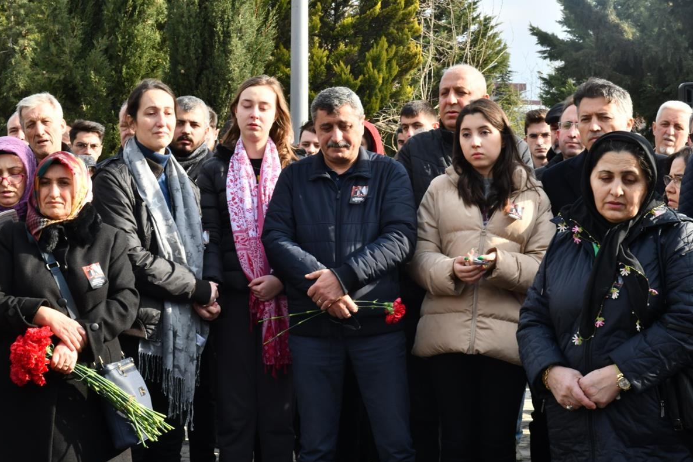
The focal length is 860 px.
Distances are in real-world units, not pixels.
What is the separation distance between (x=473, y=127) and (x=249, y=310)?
1584 millimetres

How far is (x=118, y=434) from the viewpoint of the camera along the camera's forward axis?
4004 millimetres

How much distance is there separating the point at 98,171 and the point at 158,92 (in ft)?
1.89

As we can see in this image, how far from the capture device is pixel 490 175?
4.60 metres

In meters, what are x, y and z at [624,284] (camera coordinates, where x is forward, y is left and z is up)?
(3.43, -1.11, -0.21)

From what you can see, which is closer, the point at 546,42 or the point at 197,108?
the point at 197,108

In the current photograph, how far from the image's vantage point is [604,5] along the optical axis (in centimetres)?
3023

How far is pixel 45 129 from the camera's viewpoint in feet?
19.2

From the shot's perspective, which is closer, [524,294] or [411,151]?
[524,294]

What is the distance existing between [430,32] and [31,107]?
16473 mm

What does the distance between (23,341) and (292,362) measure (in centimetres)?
139

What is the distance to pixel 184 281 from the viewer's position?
453 centimetres

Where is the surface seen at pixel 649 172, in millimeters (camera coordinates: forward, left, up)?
(3549, -1250, 242)

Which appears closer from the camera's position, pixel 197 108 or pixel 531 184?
pixel 531 184

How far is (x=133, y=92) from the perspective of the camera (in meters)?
5.01

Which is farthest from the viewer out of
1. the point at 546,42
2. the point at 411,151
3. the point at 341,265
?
the point at 546,42

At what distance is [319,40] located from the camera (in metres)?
19.2

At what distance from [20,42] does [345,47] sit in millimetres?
10670

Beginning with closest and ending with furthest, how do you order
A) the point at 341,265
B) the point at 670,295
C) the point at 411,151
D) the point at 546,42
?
the point at 670,295 < the point at 341,265 < the point at 411,151 < the point at 546,42

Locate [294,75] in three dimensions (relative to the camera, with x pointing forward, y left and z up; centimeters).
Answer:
(960, 58, 174)

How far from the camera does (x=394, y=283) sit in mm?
4549

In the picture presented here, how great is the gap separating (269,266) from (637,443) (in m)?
2.26

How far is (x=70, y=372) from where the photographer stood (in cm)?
391
